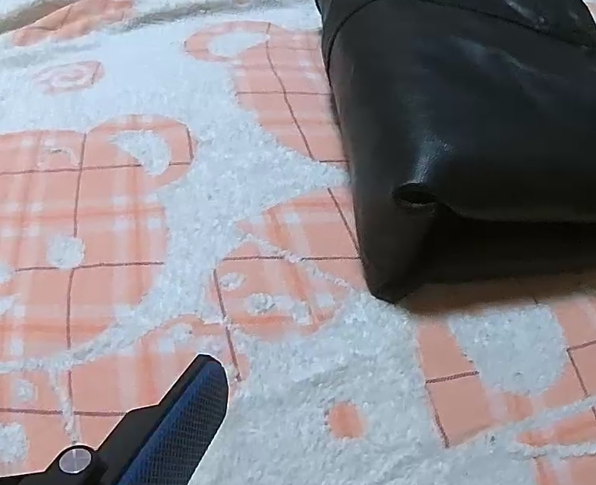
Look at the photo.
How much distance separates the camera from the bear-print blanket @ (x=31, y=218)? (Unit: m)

About 0.242 m

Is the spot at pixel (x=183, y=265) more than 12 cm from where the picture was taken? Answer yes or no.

Yes

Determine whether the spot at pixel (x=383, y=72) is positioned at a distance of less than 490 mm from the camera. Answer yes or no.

Yes

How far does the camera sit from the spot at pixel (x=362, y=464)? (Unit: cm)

About 16.4 cm

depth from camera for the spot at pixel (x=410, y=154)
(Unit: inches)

About 7.7 in

